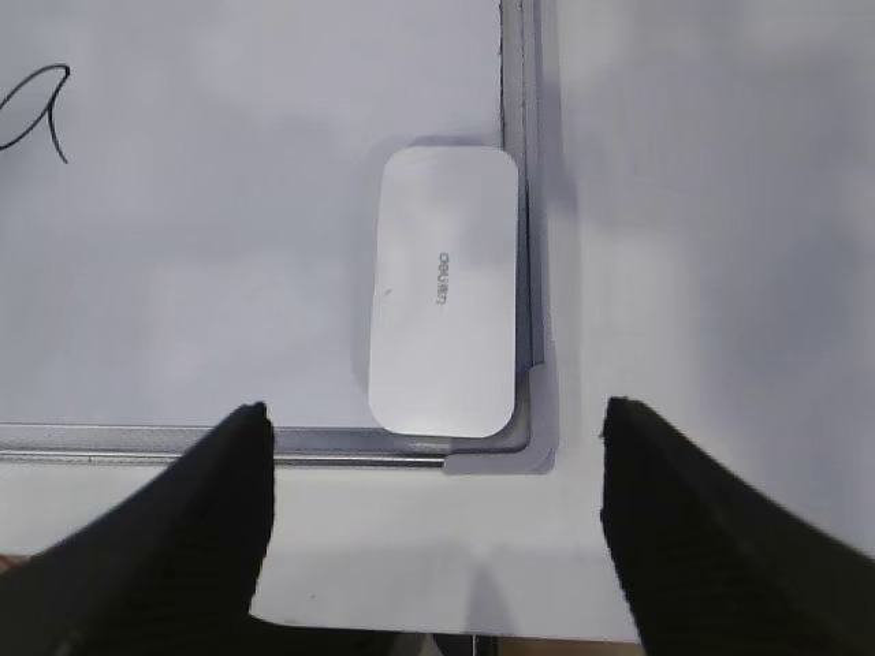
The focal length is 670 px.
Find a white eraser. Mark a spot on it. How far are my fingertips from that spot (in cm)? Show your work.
Where the fingertips would meet: pixel (434, 443), depth ≈ 12.1 cm
White eraser: pixel (445, 287), depth ≈ 29.0 cm
Ahead = object depth − fingertip depth = 29.0 − 12.1 = 16.9 cm
Right of the fingertips ≈ 0.3 cm
Down from the fingertips ≈ -3.2 cm
Distance = √(ahead² + right² + down²) = √(16.9² + 0.3² + (-3.2)²) = 17.2 cm
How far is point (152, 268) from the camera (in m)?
0.336
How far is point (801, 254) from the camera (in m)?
0.314
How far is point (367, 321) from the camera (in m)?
0.319
